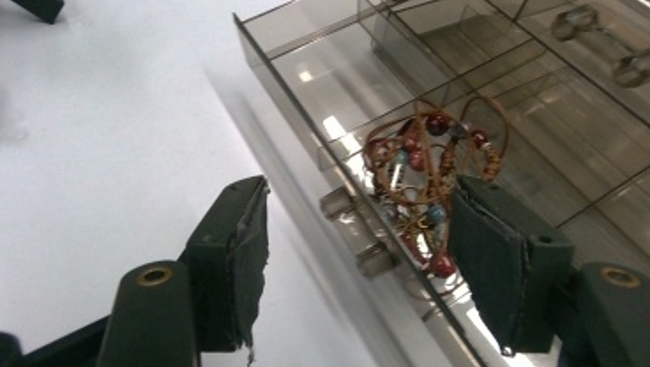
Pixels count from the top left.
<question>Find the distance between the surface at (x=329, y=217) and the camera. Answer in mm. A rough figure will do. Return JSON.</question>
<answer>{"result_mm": 140}</answer>
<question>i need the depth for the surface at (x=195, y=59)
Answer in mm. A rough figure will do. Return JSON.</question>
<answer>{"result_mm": 237}</answer>
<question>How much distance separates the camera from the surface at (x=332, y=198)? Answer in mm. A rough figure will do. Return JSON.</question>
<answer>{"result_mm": 139}</answer>
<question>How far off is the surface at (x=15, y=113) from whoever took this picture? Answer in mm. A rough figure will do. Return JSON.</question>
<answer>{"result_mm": 205}</answer>
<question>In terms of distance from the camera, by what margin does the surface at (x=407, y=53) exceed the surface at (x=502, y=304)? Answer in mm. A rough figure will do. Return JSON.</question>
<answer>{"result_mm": 142}</answer>
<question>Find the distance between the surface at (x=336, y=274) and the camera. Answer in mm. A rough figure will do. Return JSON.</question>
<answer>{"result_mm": 168}</answer>
